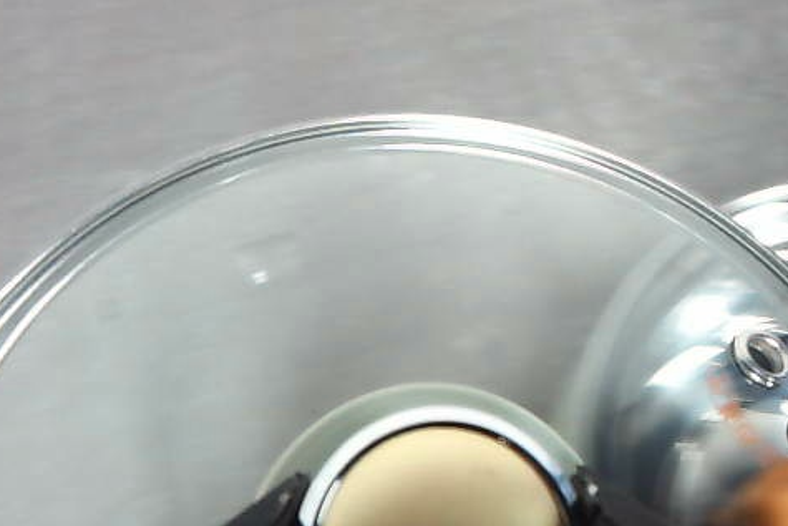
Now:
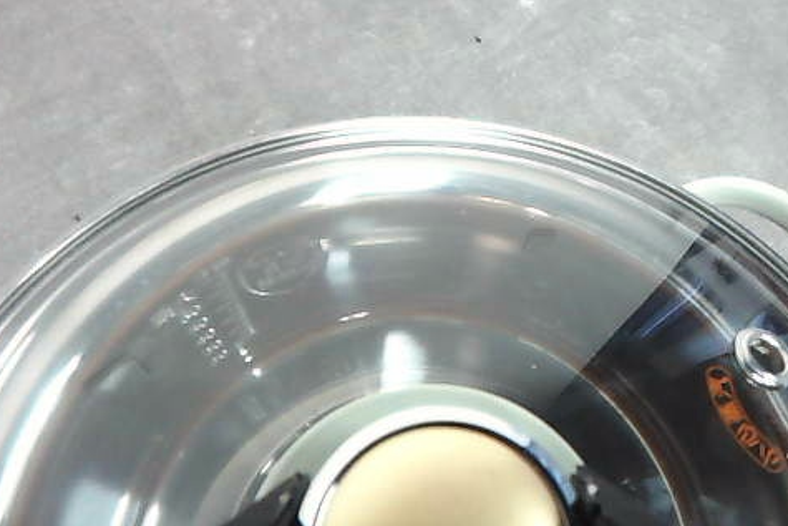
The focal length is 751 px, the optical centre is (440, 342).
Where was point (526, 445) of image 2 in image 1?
moved
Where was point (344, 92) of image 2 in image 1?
[734, 143]
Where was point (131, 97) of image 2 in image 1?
[558, 120]
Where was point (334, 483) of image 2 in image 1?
moved
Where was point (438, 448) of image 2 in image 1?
moved
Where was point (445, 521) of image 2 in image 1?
moved
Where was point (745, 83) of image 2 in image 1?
out of view
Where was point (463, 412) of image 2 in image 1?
moved
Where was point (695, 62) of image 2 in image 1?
out of view
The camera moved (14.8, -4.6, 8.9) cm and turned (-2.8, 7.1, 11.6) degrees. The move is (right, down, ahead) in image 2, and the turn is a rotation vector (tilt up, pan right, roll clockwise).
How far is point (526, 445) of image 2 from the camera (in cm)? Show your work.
In image 1: it moved, so can't triangulate
Depth ≈ 11.1 cm
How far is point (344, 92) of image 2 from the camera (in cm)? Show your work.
In image 1: (734, 143)
Lens distortion: small
With the camera's turn undone = (734, 143) rotated by (2.8, -7.1, -11.6) degrees = (587, 66)
Shift in x = 587 − 344 = 243 px
Pixels from centre = 587 − 440 = 147 px
Depth = (focal length × move right − pixels from centre × move ahead) ÷ shift = (751 × 14.8 − 147 × 8.9) ÷ 243 = (11114.8 − 1308.3) ÷ 243 = 9806.5 ÷ 243 = 40.4 cm
